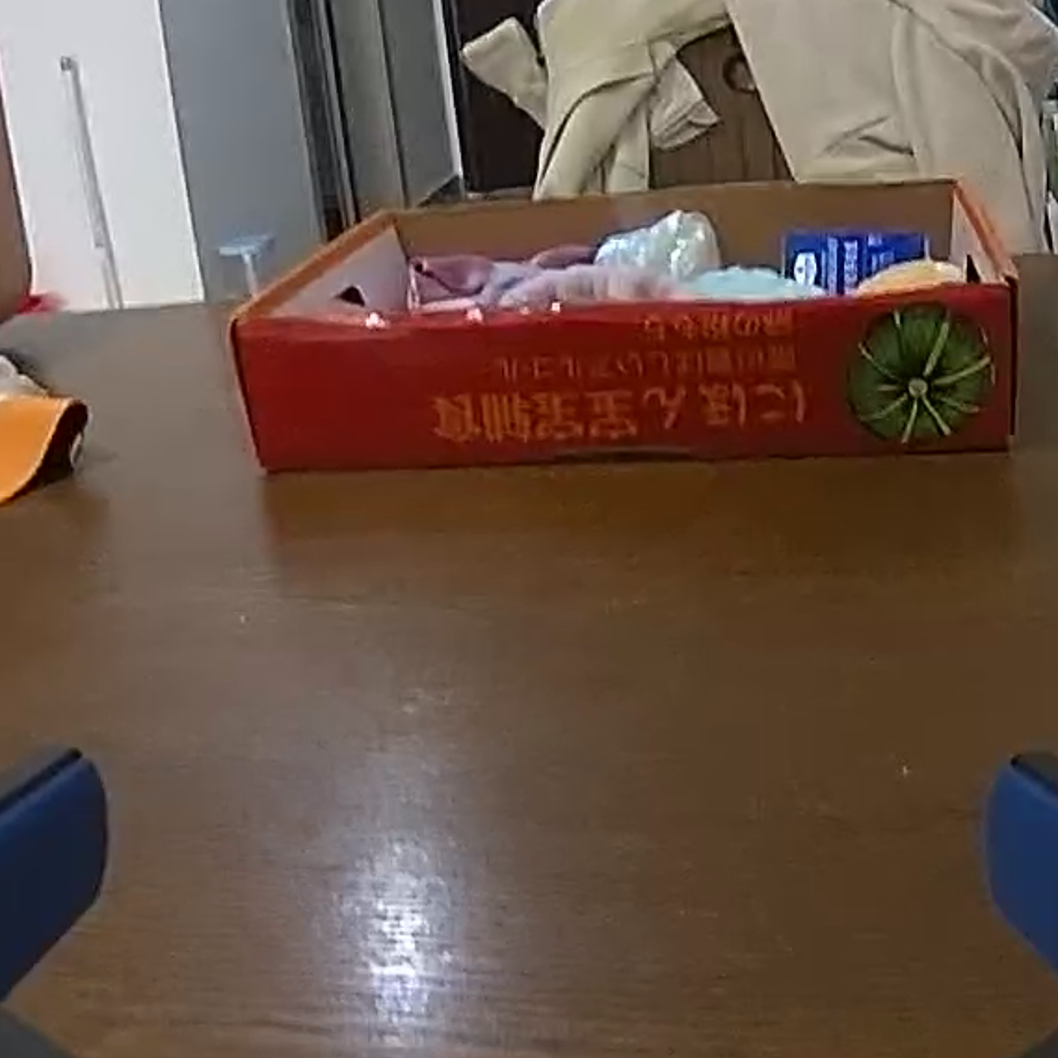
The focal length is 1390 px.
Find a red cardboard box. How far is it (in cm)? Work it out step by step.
Location: (820, 376)
Endpoints: (231, 335), (1015, 313)
Size in pixels = √((1015 - 231)² + (335 - 313)²) = 784 px
Physical size ≈ 31.9 cm
Depth = focal length × physical size / size in pixels = 1390 × 31.9 / 784 = 56.6 cm
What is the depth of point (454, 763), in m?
0.374
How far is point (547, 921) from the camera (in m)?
0.308
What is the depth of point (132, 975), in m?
0.299
